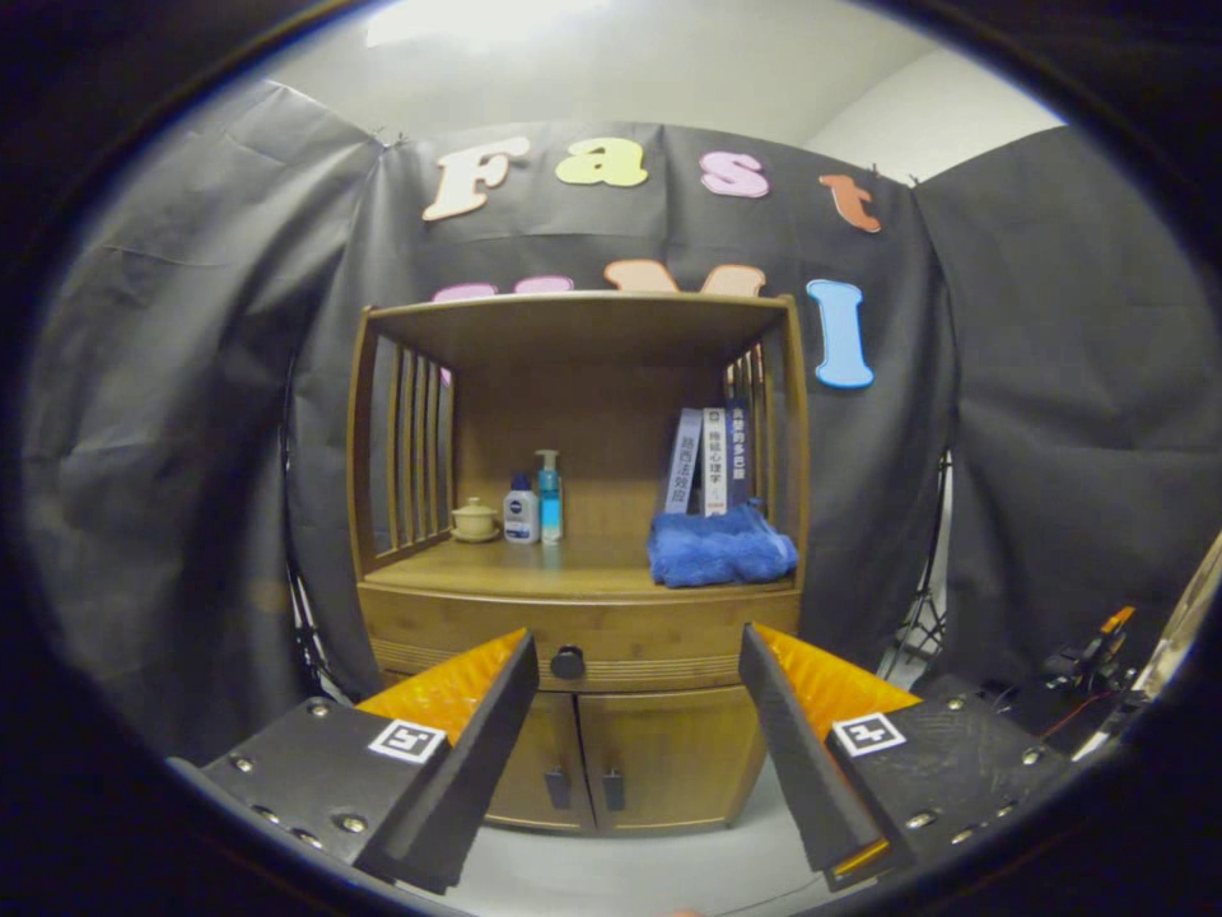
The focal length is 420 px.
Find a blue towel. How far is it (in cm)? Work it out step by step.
Position in the image: (709, 549)
Edge pixels: (648, 550), (790, 540)
Apparent size = √((790 − 648)² + (550 − 540)²) = 142 px
Physical size ≈ 16.6 cm
Depth = focal length × physical size ÷ apparent size = 420 × 16.6 ÷ 142 = 49.1 cm
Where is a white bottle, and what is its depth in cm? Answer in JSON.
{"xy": [522, 524], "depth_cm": 69.1}
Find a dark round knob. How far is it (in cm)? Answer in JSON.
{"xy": [567, 666], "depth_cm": 40.2}
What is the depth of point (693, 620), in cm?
43.2
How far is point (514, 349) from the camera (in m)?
0.653
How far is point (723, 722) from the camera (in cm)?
44.2
